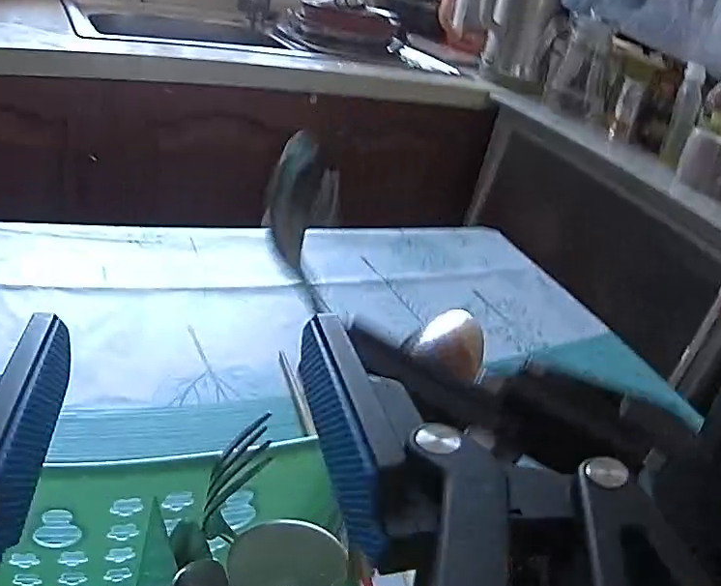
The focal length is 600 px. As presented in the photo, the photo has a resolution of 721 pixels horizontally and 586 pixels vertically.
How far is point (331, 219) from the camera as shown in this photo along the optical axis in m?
1.084

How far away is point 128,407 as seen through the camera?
36.9 centimetres

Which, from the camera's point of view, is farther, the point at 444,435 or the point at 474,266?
the point at 474,266

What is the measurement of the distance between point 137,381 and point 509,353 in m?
0.343

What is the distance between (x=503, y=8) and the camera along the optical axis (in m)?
1.161

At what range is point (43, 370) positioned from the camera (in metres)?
0.094

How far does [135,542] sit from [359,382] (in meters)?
0.144

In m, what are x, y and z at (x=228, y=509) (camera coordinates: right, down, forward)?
(-0.042, 0.078, 0.200)

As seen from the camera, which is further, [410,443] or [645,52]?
[645,52]

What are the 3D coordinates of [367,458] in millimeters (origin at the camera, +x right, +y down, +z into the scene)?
(2, 25, 88)

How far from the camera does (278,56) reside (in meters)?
0.947

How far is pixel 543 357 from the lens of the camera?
57.3cm

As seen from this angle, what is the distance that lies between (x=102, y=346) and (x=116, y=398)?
0.055m

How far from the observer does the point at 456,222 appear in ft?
4.250

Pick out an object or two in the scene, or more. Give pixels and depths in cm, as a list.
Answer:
- fork [233, 461]: 18.8 cm
- patterned tablecloth [127, 302]: 45.9 cm
- green utensil caddy [107, 534]: 18.8 cm

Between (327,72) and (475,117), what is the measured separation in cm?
37.3

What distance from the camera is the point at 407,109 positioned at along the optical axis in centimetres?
106.6

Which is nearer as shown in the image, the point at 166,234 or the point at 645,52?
the point at 166,234
